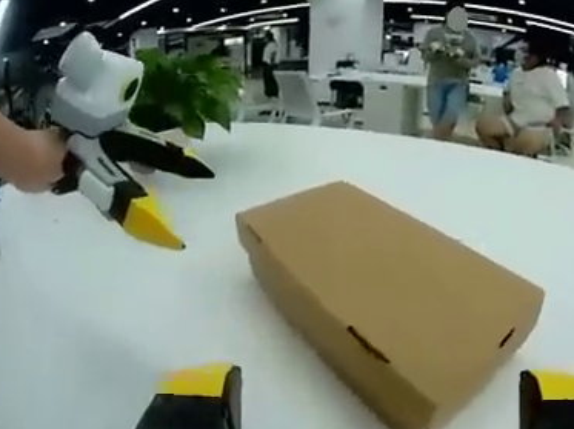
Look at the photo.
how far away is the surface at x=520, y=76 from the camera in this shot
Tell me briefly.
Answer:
Looks like 1.95 m.
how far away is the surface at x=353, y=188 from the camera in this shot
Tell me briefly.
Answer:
Looks like 0.41 m.
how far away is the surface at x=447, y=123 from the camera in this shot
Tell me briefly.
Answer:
Looks like 2.50 m.
